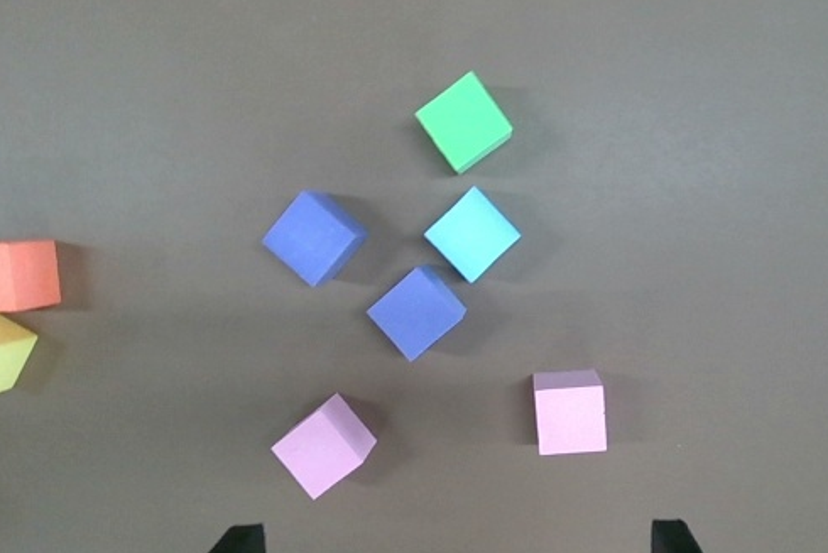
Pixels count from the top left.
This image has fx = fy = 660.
What's the actual width across the pink block at 332,443?
1) 5 inches
2) 3 inches
2
Am I right that the green block at 467,124 is wider than 1.1 inches?
1) No
2) Yes
2
Tell me how far into the scene the blue block at 316,237 sits, measured from the camera.
1) 22 inches
2) 32 inches
1
